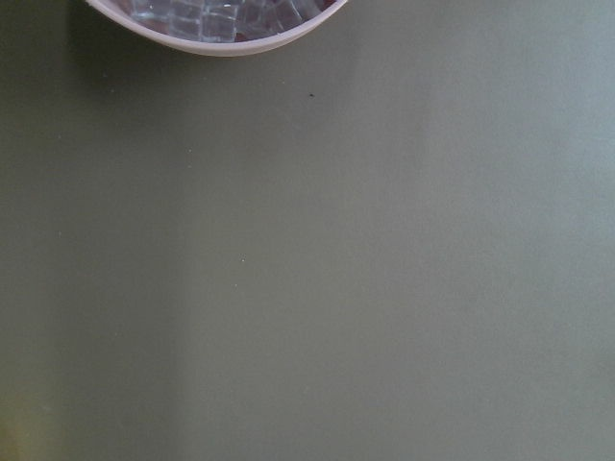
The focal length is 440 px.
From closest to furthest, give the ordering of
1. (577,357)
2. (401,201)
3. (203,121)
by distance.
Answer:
1. (203,121)
2. (401,201)
3. (577,357)

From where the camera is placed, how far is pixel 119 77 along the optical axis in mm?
316

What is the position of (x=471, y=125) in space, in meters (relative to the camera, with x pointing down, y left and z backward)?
(-0.081, -0.127, -0.347)

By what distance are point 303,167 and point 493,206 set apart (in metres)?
0.155

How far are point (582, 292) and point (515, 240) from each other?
0.076m

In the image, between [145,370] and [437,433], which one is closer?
[145,370]

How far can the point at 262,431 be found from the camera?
35.0 cm

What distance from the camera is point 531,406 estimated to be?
0.373 meters

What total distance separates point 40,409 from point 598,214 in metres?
0.464

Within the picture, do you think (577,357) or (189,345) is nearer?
(189,345)

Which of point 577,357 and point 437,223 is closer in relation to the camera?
point 437,223

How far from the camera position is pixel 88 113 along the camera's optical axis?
31.6 cm

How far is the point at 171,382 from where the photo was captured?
339 mm

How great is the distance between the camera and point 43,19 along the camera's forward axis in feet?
1.009

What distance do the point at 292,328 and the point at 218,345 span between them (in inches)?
2.28

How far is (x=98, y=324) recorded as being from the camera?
330 mm

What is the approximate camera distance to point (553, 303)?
367mm

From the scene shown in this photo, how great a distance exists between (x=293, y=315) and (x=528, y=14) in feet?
0.972

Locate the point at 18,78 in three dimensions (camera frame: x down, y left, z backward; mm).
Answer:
(-106, 203, -309)

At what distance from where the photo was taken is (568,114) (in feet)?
1.163

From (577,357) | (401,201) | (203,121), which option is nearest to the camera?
(203,121)

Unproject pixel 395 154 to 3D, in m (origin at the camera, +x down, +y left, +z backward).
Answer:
(-0.058, -0.067, -0.342)

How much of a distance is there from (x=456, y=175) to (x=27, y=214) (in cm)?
32.1
